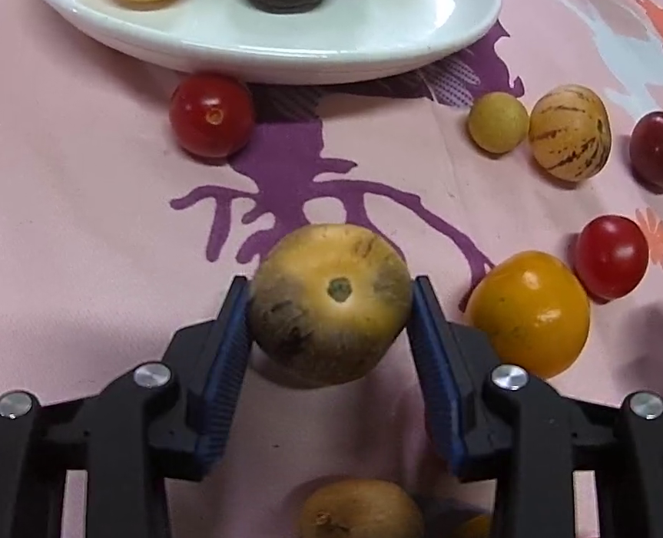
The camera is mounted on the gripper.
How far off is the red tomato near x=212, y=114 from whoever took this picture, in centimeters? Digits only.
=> 14
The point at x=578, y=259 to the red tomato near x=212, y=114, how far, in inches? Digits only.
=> 5
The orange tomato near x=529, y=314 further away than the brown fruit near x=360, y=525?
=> yep
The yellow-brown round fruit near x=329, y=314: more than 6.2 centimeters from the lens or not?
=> yep
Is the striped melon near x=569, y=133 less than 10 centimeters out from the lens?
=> nope
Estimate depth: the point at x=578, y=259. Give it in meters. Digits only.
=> 0.16
